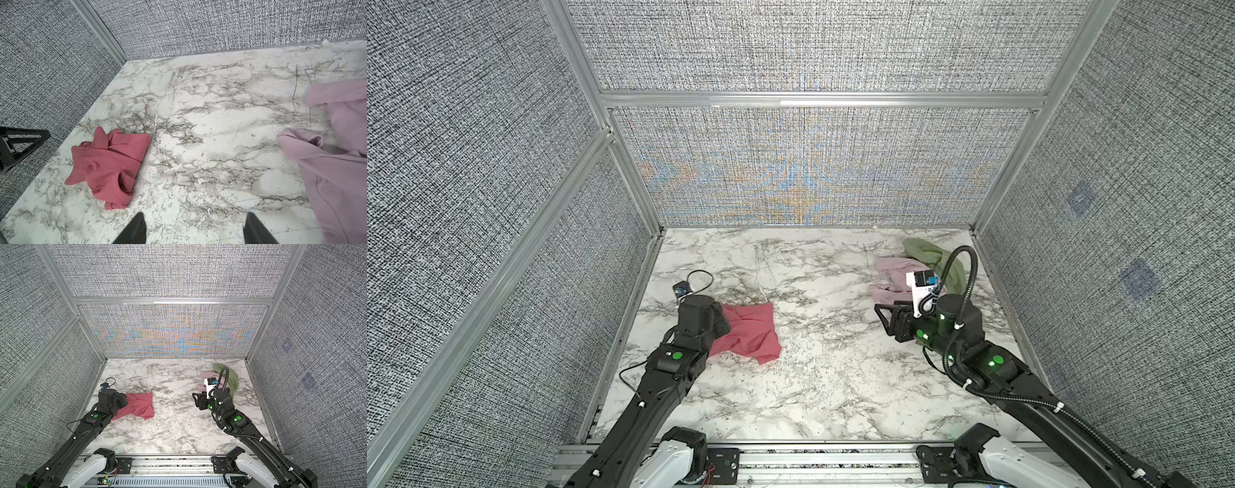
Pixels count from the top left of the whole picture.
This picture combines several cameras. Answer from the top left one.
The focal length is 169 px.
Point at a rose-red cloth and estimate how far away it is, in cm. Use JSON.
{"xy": [110, 164], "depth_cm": 39.3}
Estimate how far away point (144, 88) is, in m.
0.620
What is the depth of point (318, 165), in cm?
24.0
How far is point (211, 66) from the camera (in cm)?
54.0
